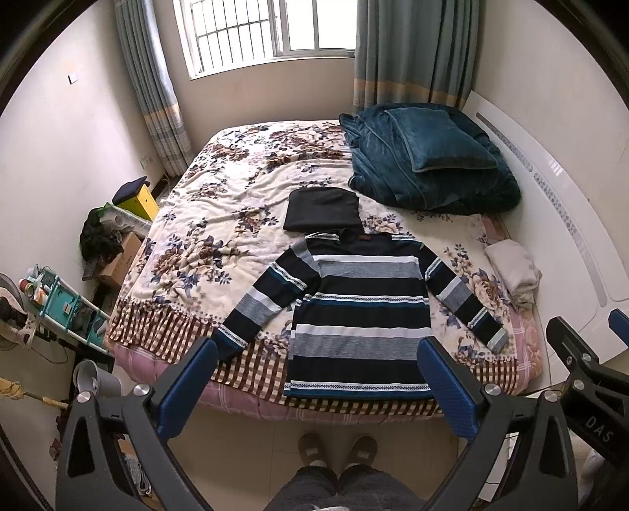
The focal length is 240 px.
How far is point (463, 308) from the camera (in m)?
0.681
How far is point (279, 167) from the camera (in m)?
1.188
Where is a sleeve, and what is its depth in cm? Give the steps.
Pixel: (287, 279)
Opposite edges: (251, 287), (276, 315)
Apparent span = sqrt((276 - 251)^2 + (315 - 287)^2) = 38 px
Physical span ≈ 12.5 cm
Distance from the camera = focal length * physical span / apparent span = 240 * 12.5 / 38 = 78.9 cm
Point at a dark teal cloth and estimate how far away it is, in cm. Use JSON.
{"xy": [383, 176], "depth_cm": 99.5}
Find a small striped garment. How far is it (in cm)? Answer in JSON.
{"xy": [361, 316], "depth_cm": 71.4}
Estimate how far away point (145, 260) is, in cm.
90.2
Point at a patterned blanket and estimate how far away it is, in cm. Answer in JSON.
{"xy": [217, 231], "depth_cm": 95.1}
